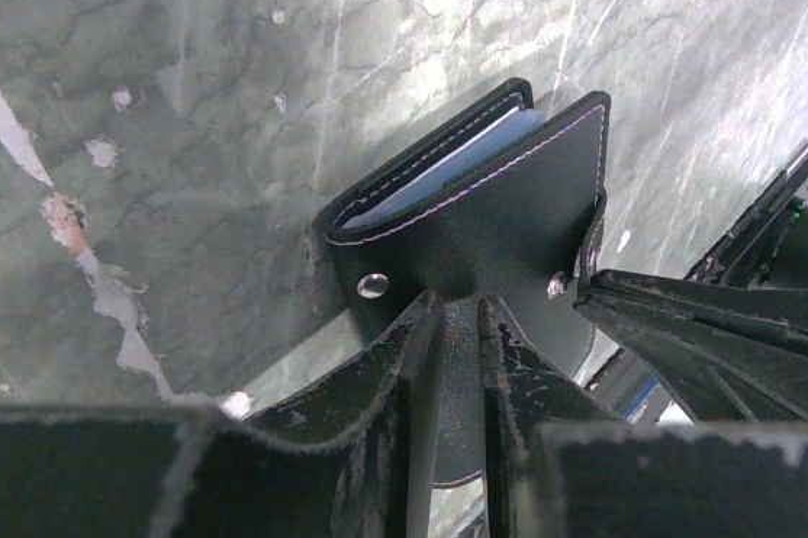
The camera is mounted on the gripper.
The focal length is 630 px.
What is the depth value of the black card holder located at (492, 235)?
(A) 10 in
(B) 2 in
(C) 3 in
(D) 6 in
(D)
